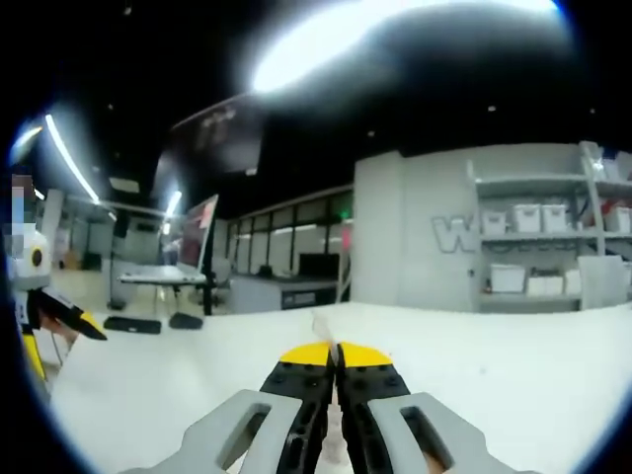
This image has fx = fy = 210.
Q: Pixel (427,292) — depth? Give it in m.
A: 2.403 meters
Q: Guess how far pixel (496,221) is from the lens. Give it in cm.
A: 159.8 centimeters
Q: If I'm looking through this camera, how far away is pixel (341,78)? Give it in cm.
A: 167.4 centimeters
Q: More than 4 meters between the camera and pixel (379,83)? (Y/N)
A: N
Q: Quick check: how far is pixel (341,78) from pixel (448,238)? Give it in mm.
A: 2250 millimeters
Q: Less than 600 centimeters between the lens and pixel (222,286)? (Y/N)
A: Y
